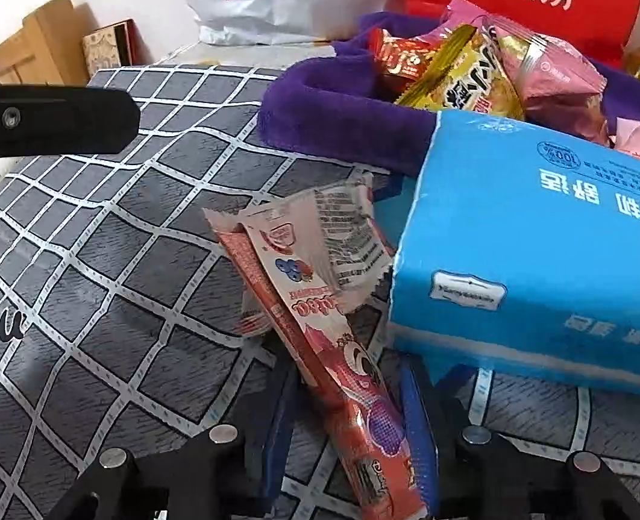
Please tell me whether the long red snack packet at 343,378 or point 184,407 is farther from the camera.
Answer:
Looks like point 184,407.
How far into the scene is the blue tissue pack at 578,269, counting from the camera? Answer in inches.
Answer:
Roughly 3.2 in from the viewpoint.
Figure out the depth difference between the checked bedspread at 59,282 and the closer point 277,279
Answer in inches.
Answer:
My estimate is 2.0 in.
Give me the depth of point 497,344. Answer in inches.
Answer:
Point 497,344 sits about 4.0 in away.
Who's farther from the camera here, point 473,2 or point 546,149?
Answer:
The more distant is point 473,2.
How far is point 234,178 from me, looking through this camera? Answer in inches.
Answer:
8.1 in.
